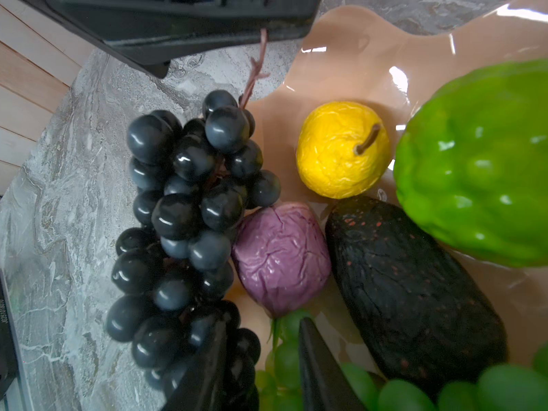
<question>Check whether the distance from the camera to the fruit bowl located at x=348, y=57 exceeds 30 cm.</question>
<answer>Nope.</answer>
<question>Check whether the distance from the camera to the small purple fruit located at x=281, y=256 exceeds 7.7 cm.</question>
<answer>Yep.</answer>
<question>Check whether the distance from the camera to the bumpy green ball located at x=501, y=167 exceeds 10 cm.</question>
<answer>Nope.</answer>
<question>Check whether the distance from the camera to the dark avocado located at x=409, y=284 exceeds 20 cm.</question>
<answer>Nope.</answer>
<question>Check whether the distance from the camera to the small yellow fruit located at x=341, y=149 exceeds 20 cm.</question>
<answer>Nope.</answer>
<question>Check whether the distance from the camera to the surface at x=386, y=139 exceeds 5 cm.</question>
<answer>Yep.</answer>
